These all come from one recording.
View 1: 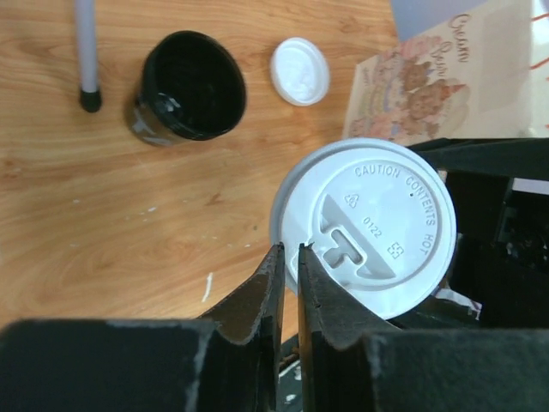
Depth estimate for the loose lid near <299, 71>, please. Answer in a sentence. The loose lid near <299, 71> lies at roughly 53.0 cm from the camera.
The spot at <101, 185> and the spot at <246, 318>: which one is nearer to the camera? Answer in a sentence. Comparing how far the spot at <101, 185> and the spot at <246, 318> are from the camera, the nearer is the spot at <246, 318>.
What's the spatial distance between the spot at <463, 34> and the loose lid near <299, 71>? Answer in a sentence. The Euclidean distance from the spot at <463, 34> to the loose lid near <299, 71> measures 22.6 cm.
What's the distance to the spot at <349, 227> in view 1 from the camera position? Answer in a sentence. The spot at <349, 227> in view 1 appears at a camera distance of 16.5 cm.
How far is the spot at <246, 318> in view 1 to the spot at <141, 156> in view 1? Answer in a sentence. Between the spot at <246, 318> in view 1 and the spot at <141, 156> in view 1, the distance is 34.7 cm.
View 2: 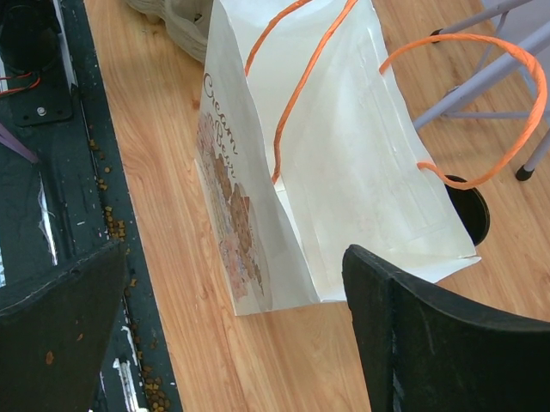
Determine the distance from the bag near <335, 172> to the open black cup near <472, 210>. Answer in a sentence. From the bag near <335, 172> to the open black cup near <472, 210> it is 20.5 cm.
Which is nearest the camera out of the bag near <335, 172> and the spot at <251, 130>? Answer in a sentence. When the bag near <335, 172> and the spot at <251, 130> are compared by distance to the camera, the closer is the spot at <251, 130>.
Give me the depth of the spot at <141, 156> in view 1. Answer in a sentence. The distance between the lens and the spot at <141, 156> in view 1 is 39.1 cm.
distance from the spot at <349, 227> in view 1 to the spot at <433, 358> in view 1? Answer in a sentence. The 3D distance between the spot at <349, 227> in view 1 and the spot at <433, 358> in view 1 comes to 13.5 cm.
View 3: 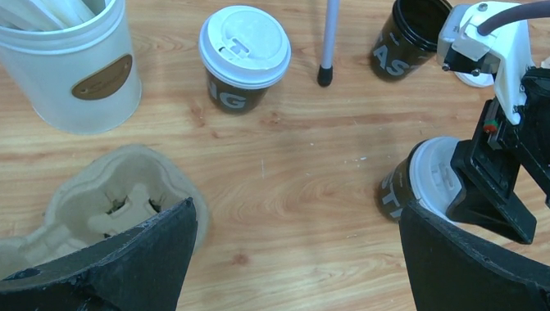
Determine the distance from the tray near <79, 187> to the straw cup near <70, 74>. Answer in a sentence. The Euclidean distance from the tray near <79, 187> to the straw cup near <70, 74> measures 8.9 cm.
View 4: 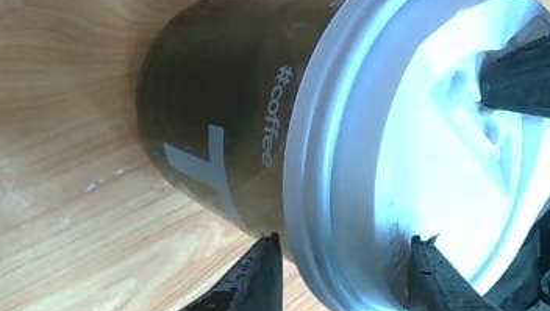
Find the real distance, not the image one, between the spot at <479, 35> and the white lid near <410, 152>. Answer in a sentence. A string stretched from the spot at <479, 35> to the white lid near <410, 152> would measure 3.1 cm.
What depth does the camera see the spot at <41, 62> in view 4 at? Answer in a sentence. The spot at <41, 62> in view 4 has a depth from the camera of 18.7 cm.
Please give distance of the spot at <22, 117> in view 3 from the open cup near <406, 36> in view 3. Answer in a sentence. As the crow flies, the spot at <22, 117> in view 3 to the open cup near <406, 36> in view 3 is 42.1 cm.
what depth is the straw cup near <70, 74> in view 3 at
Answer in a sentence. The photo places the straw cup near <70, 74> in view 3 at a depth of 28.7 cm.
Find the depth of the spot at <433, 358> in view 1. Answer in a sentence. The camera sees the spot at <433, 358> in view 1 at a depth of 3.2 cm.
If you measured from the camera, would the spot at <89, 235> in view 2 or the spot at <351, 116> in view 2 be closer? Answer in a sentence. In the depth comparison of the spot at <89, 235> in view 2 and the spot at <351, 116> in view 2, the closer one is the spot at <351, 116> in view 2.
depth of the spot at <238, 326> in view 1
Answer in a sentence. The camera depth at the spot at <238, 326> in view 1 is 7.3 cm.
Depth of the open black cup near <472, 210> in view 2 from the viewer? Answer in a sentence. Relative to the camera, the open black cup near <472, 210> in view 2 sits at a depth of 46.2 cm.
